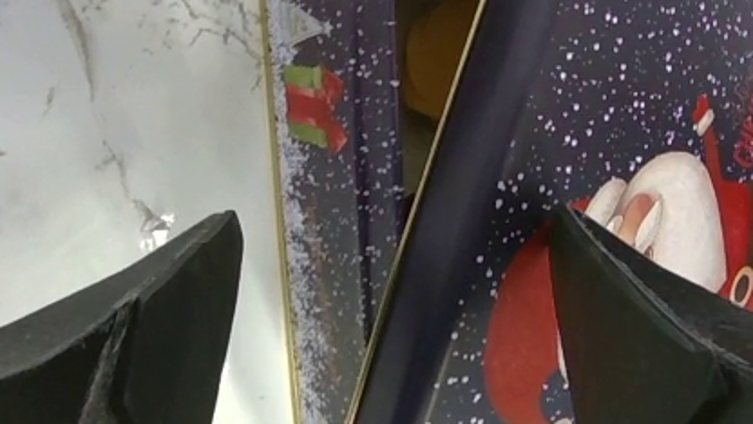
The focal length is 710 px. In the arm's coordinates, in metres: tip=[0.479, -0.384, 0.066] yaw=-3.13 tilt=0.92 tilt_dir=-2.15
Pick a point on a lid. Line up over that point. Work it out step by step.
Lid: pixel (654, 48)
Going straight down, the gripper lands at: (389, 229)
Offset right in the image ≈ 0.058 m
Offset up in the image ≈ 0.037 m
Image right, in the arm's axes = (cos(yaw), sin(yaw)) = (cos(-3.13), sin(-3.13)) = (-1.000, -0.012)
Image up, in the arm's axes = (-sin(yaw), cos(yaw)) = (0.012, -1.000)
Move = offset right × image right + offset up × image up = 0.058 × (-1.000, -0.012) + 0.037 × (0.012, -1.000) = (-0.058, -0.038) m
New position = tip + move = (0.479, -0.384) + (-0.058, -0.038) = (0.421, -0.422) m
Length of the move = √((-0.058)² + (-0.038)²) = 0.069 m
Lined up before the move (within 0.02 m)? 0.069 ≥ 0.02, so no
